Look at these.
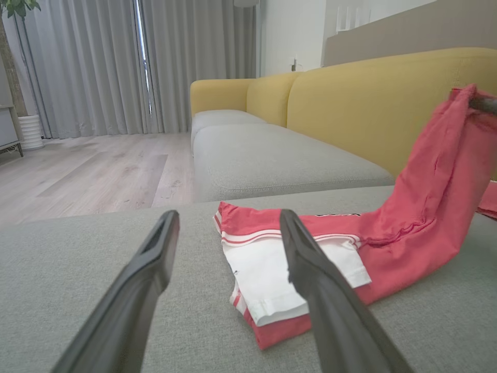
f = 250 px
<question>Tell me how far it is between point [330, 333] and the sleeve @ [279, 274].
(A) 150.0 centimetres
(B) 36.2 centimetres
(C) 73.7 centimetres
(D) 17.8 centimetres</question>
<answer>(D) 17.8 centimetres</answer>
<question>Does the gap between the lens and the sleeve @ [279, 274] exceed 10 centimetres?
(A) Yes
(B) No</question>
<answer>(A) Yes</answer>
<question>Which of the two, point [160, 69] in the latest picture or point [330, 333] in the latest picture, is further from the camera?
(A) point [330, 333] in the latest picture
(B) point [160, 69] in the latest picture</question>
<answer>(B) point [160, 69] in the latest picture</answer>
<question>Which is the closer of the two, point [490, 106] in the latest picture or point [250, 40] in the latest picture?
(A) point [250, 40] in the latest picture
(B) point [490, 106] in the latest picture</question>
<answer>(B) point [490, 106] in the latest picture</answer>
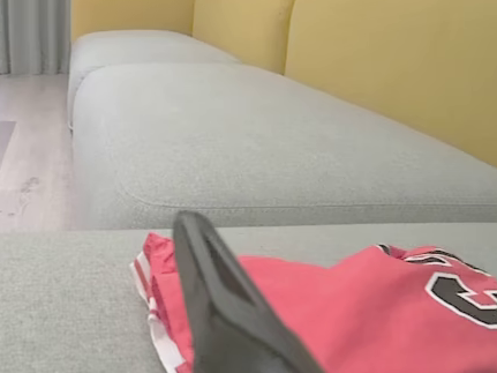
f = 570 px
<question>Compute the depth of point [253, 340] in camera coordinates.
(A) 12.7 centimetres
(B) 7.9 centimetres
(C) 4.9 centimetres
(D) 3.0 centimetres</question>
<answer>(B) 7.9 centimetres</answer>
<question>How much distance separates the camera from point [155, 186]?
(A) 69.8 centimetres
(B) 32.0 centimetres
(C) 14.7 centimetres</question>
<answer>(A) 69.8 centimetres</answer>
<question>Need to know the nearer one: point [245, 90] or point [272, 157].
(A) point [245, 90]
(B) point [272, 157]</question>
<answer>(B) point [272, 157]</answer>
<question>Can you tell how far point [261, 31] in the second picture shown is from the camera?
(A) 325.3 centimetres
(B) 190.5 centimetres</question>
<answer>(B) 190.5 centimetres</answer>
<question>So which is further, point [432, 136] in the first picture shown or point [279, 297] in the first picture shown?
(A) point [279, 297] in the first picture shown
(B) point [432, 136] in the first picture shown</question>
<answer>(B) point [432, 136] in the first picture shown</answer>
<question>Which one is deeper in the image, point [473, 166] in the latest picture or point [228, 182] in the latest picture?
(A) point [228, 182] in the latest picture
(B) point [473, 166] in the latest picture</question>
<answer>(B) point [473, 166] in the latest picture</answer>
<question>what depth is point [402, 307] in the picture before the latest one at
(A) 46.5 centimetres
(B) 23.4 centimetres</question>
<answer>(B) 23.4 centimetres</answer>
